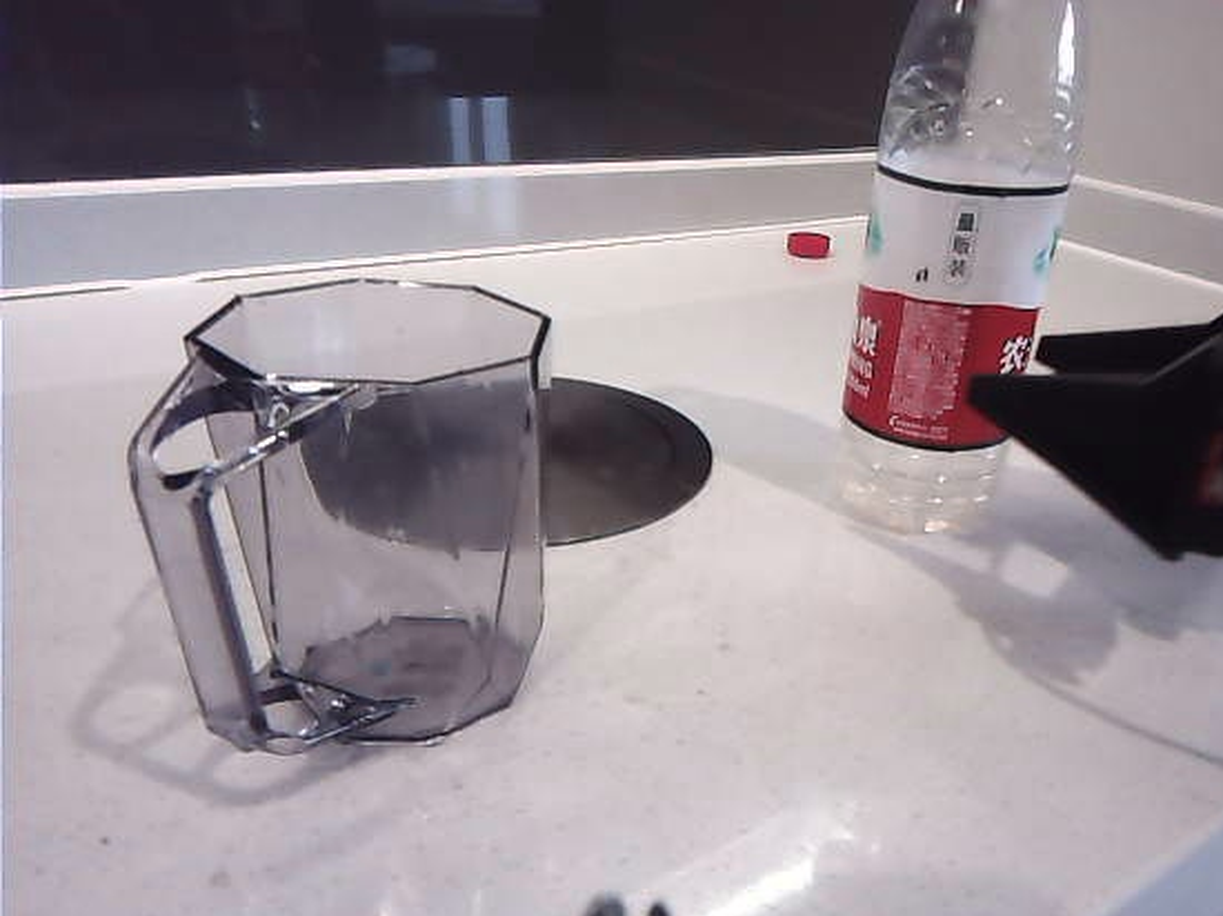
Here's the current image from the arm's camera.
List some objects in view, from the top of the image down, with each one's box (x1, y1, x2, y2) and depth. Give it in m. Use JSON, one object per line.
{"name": "clear plastic water bottle", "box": [841, 0, 1083, 531], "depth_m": 0.322}
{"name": "red bottle cap", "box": [787, 231, 832, 258], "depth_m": 0.777}
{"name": "clear plastic mug", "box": [129, 280, 549, 754], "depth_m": 0.215}
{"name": "black round disc", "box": [545, 378, 712, 545], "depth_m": 0.427}

